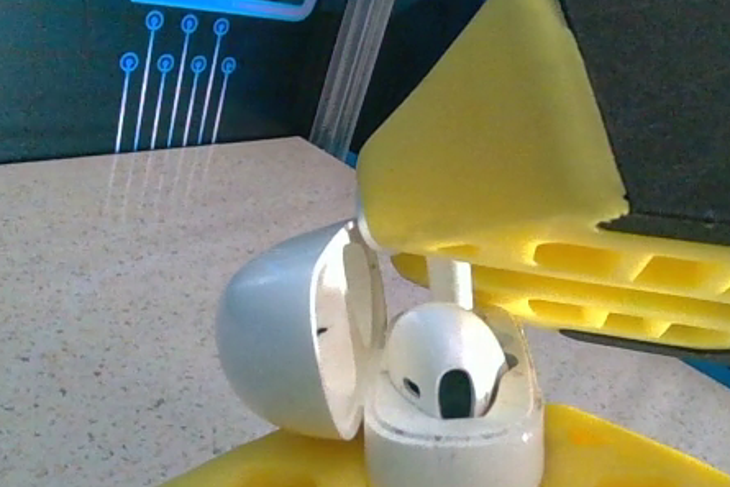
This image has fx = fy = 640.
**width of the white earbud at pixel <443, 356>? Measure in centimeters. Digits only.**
1.4

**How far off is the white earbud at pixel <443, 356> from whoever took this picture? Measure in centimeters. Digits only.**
6.8

